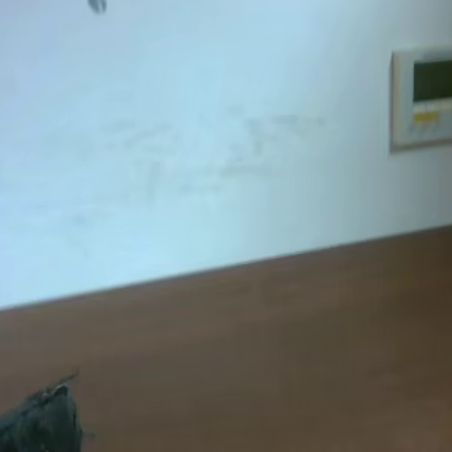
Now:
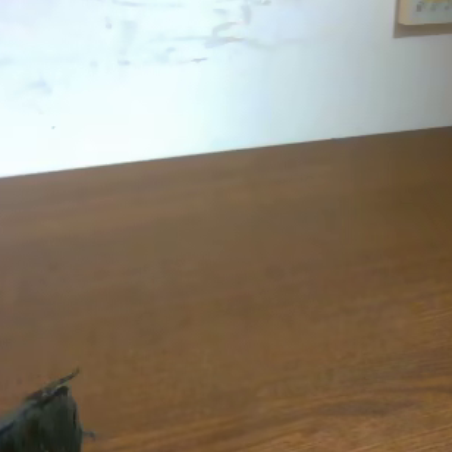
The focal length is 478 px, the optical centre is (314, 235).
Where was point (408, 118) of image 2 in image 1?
[409, 221]
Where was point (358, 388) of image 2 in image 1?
out of view
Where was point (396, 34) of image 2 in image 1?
[392, 152]
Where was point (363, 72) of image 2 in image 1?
[364, 186]
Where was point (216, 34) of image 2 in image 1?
[231, 165]
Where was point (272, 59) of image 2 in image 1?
[281, 182]
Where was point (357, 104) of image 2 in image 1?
[360, 213]
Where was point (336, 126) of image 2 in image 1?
[343, 234]
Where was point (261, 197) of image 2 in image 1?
[277, 311]
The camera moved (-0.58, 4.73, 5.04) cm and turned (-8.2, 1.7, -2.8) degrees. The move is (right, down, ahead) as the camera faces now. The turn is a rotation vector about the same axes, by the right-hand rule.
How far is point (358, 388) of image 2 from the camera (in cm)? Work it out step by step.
In image 1: out of view, so can't triangulate
Depth by eye ≈ 29.7 cm
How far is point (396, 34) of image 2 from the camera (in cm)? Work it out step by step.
In image 1: (392, 152)
Lens distortion: small
Without the rotation = (392, 152) rotated by (8.2, -1.7, 2.8) degrees = (386, 84)
Shift in y = 84 - 34 = 50 px
Pixels from centre = 84 - 235 = -151 px
Depth = (focal length × move down - pixels from centre × move ahead) / shift = (478 × 4.73 - (-151) × 5.04) / 50 = (2260.94 - (-761.04)) / 50 = 3021.98 / 50 = 60.4 cm
